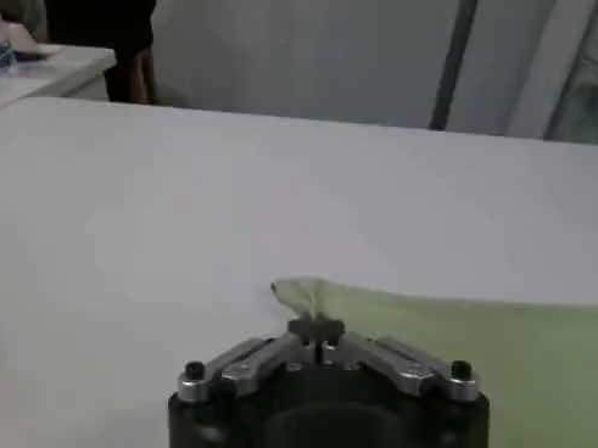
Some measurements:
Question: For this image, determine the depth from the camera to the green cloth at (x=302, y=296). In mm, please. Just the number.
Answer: 246

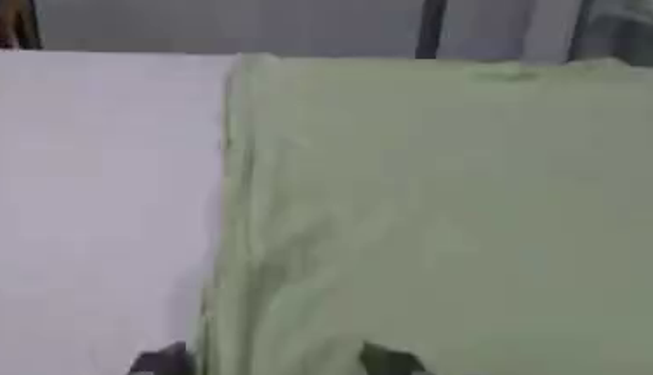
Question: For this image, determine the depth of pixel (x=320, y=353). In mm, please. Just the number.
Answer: 228

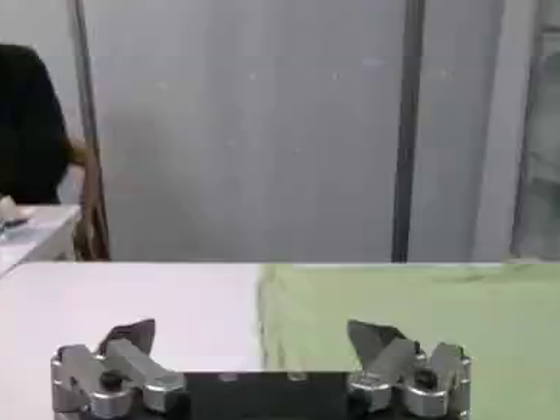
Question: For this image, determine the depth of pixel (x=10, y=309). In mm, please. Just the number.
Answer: 559

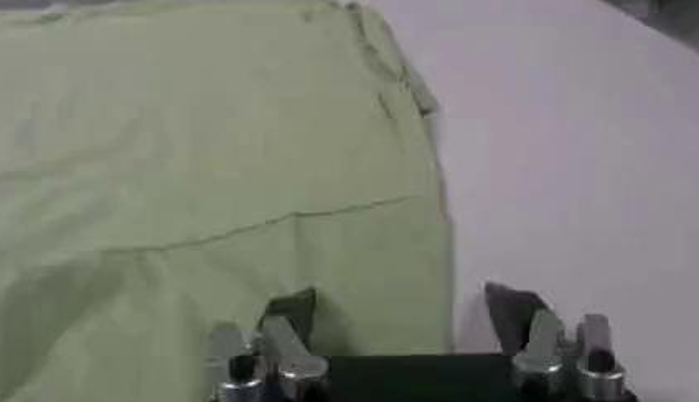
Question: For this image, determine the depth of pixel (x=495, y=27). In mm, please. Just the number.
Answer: 400

